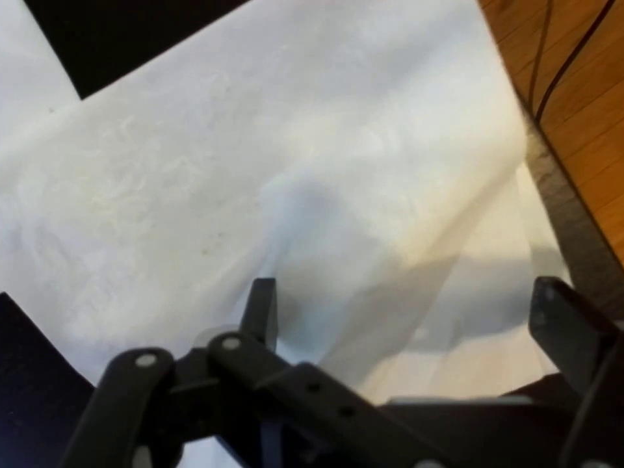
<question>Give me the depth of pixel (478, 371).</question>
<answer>~17.7 cm</answer>
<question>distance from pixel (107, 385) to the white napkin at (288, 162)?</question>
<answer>~8.4 cm</answer>
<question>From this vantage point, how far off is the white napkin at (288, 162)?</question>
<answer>~15.2 cm</answer>
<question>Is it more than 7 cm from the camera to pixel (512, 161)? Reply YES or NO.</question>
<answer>YES</answer>
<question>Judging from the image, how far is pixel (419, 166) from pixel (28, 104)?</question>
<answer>~12.2 cm</answer>
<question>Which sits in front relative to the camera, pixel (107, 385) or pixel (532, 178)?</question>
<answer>pixel (107, 385)</answer>
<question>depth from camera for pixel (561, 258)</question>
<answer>~16.1 cm</answer>
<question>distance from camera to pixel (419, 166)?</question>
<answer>~14.7 cm</answer>
